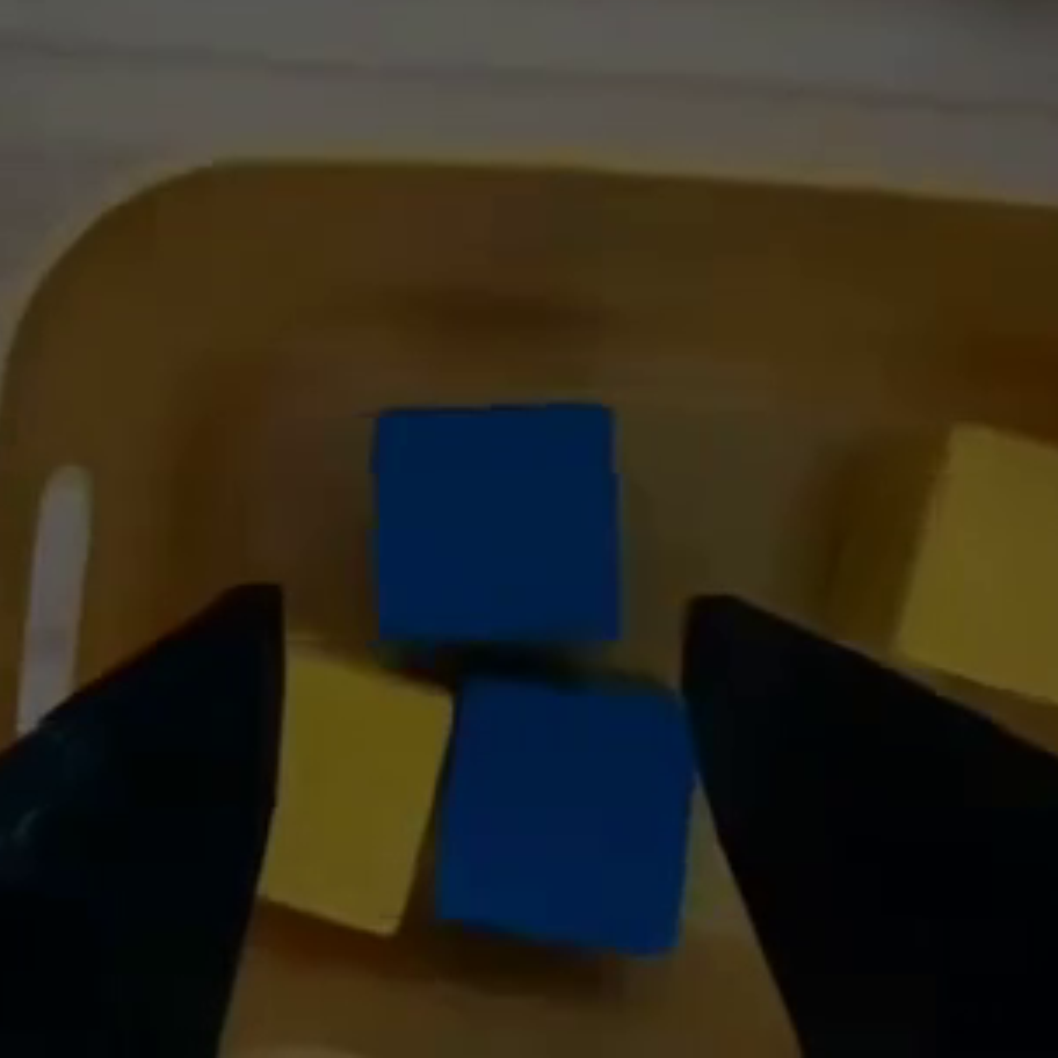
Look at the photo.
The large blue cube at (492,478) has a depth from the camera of 6 inches.
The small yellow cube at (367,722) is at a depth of 6 inches.
